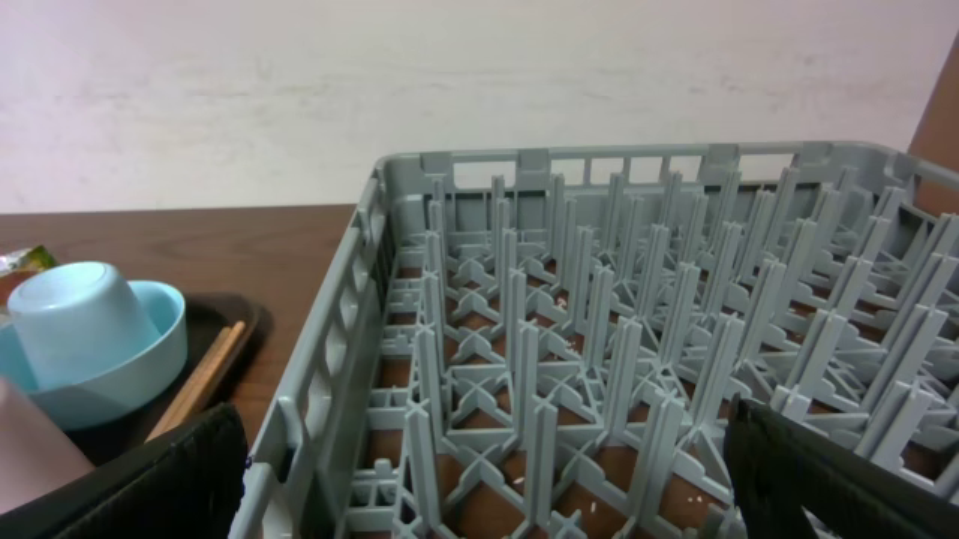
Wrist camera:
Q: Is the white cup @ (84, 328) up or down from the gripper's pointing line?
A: down
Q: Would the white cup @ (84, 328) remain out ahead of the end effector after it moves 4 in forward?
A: yes
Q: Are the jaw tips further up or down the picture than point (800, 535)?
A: up
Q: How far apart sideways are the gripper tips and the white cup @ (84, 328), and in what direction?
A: left by 9.2 in
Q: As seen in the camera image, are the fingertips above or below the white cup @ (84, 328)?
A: below
